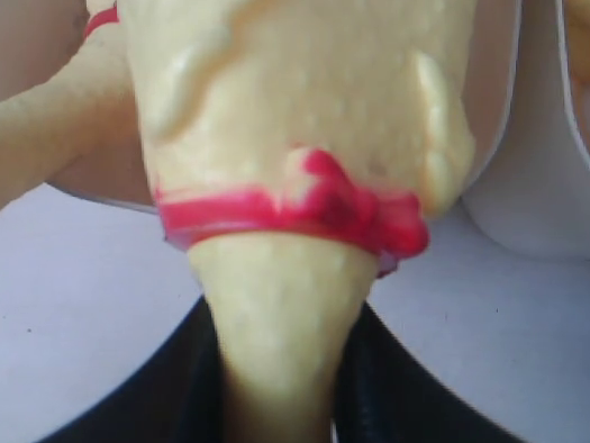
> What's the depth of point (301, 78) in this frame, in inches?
~3.4 inches.
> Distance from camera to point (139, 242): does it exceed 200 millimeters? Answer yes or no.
Yes.
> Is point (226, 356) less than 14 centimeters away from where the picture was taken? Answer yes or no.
Yes.
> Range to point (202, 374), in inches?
~3.3 inches.
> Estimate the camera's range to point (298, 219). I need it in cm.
~8.3 centimeters.
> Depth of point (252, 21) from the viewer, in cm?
~8.4 centimeters.
